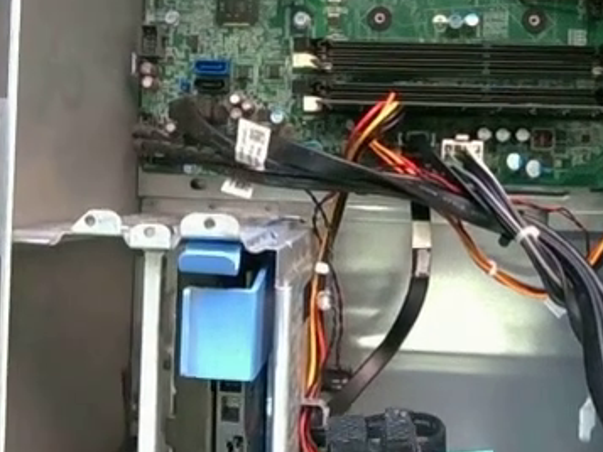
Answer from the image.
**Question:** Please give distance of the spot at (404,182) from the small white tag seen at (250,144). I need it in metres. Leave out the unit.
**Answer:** 0.062

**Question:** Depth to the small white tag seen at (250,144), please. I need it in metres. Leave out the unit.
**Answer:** 0.260

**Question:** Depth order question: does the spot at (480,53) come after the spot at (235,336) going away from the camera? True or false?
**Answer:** True

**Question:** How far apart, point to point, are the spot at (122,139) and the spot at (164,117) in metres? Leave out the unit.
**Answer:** 0.025

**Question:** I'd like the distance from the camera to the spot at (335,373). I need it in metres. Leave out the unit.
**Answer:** 0.320

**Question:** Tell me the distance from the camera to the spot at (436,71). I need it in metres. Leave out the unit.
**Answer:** 0.313

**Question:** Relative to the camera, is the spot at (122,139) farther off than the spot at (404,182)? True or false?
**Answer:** True

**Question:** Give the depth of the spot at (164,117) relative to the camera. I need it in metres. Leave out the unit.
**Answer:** 0.337

